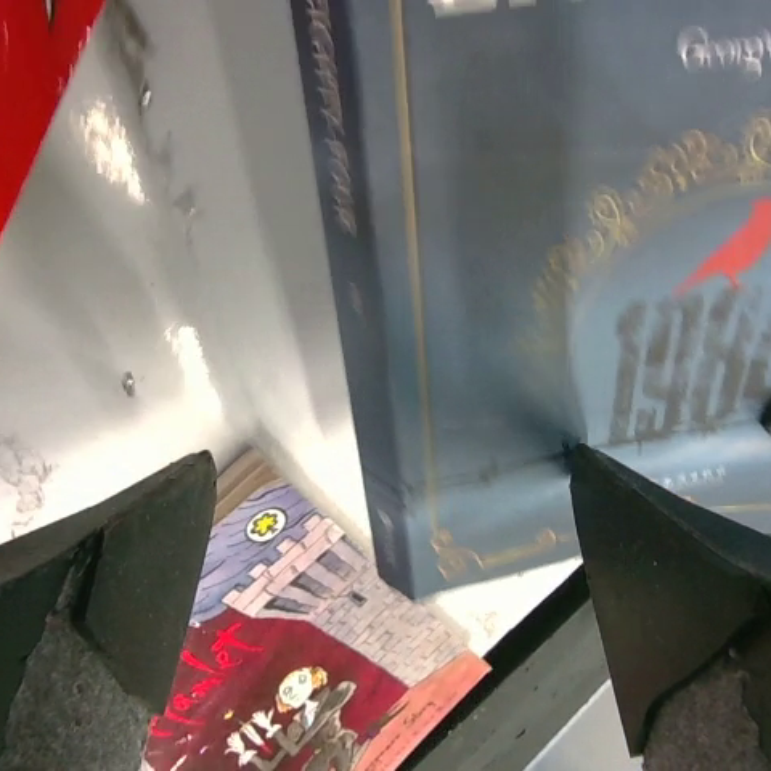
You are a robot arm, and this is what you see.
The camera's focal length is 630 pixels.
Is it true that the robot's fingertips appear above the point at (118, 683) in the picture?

Yes.

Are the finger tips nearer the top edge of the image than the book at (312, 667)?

Yes.

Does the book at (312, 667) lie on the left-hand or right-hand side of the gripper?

Left.

